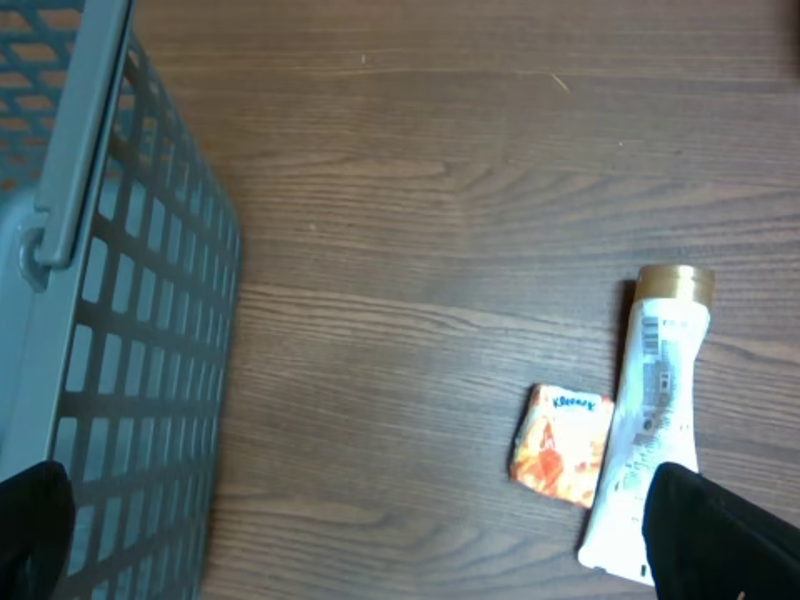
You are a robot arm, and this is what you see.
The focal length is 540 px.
end-effector offset to the grey basket at (90, 230)	9.3cm to the left; 1.0cm up; 11.3cm forward.
the gold cap at (679, 282) depth along approach from fingertips	25.7cm.
sideways move to the tube at (650, 439)	19.6cm to the right.
sideways move to the gold cap at (679, 282)	21.8cm to the right.
the tube at (650, 439) camera range	35.2cm.
